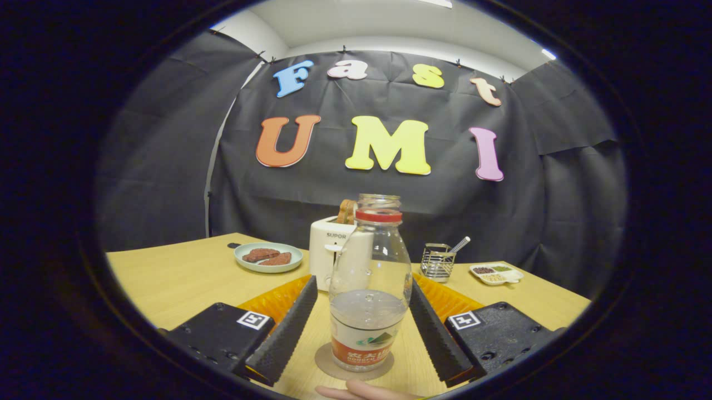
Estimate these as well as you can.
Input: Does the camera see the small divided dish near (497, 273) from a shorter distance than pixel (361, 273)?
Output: no
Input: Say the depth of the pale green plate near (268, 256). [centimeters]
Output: 45.4 cm, roughly.
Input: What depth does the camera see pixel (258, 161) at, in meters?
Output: Estimated at 0.755 m.
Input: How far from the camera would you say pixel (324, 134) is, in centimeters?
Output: 73.3 cm from the camera.
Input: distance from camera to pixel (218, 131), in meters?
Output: Roughly 0.730 m from the viewpoint.
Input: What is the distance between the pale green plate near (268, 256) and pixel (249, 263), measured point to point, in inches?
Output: My estimate is 4.1 in.
